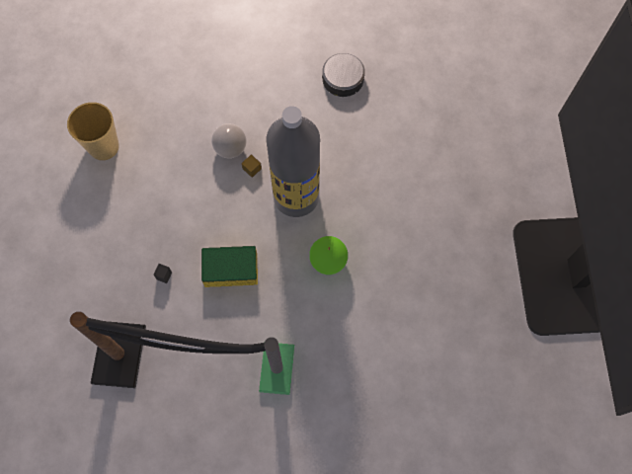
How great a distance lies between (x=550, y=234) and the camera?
1422mm

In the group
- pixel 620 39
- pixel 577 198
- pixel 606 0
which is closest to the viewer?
pixel 620 39

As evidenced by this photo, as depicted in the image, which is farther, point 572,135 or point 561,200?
point 561,200

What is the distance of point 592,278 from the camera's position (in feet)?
4.138

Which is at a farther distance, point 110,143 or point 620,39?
point 110,143

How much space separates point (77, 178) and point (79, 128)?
0.315 ft

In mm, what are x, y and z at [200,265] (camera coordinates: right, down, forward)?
(-212, 52, 1410)

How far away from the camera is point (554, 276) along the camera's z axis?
1.394 m

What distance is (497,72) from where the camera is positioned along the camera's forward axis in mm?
1556

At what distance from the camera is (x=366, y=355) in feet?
4.437

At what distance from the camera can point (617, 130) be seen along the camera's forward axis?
1134mm

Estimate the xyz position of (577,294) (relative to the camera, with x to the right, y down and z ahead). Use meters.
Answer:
(0.473, 0.105, 1.382)

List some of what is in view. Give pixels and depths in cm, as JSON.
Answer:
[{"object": "monitor", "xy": [599, 216], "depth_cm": 121.8}, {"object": "bottle", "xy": [294, 163], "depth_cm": 122.7}]

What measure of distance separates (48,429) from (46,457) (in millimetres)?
47

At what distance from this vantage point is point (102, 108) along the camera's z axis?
1.422 m

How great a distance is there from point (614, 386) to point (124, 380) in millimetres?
808

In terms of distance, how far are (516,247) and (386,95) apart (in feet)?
1.315

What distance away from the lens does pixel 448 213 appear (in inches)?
56.98
